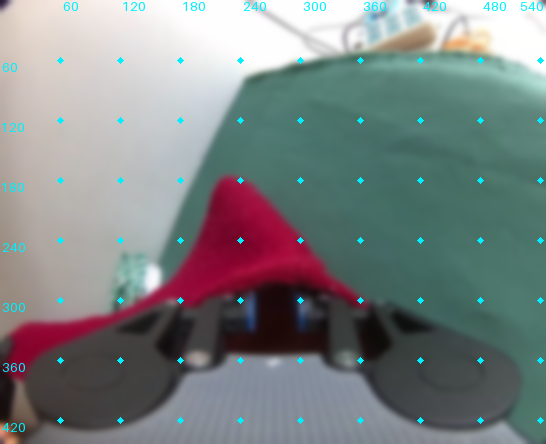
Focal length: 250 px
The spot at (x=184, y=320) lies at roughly 84 millimetres from the camera.
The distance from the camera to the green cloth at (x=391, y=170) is 145 millimetres.
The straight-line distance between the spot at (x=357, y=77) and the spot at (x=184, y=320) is 225 millimetres.
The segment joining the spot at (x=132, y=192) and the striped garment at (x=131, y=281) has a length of 196 millimetres.
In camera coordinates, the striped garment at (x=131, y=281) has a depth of 419 millimetres.
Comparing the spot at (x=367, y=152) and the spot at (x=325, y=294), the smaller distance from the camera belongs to the spot at (x=325, y=294).
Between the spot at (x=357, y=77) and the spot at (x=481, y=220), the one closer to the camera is the spot at (x=481, y=220).
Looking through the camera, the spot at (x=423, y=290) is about 108 millimetres away.
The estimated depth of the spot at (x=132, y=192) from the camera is 498 millimetres.
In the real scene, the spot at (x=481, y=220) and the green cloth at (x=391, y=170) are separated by 66 millimetres, point to point.
